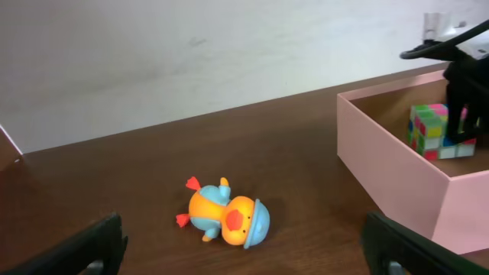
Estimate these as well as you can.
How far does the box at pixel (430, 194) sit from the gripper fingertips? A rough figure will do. 19 cm from the fingertips.
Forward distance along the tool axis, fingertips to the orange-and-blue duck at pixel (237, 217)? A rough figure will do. Roughly 13 cm ahead of the tips.
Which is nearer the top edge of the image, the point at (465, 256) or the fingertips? The fingertips are nearer the top of the image than the point at (465, 256).
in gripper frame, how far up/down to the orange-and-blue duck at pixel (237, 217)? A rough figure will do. It's 12 cm down in the gripper's frame.
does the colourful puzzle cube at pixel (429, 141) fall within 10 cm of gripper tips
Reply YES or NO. NO.
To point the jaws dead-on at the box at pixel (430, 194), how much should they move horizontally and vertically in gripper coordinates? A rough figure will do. Shift 15 cm right and 6 cm down.
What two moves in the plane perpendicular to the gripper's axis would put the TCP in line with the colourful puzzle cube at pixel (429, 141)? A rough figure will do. It's 23 cm right and 7 cm down.
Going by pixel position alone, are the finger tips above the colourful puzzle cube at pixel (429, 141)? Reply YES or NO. NO.
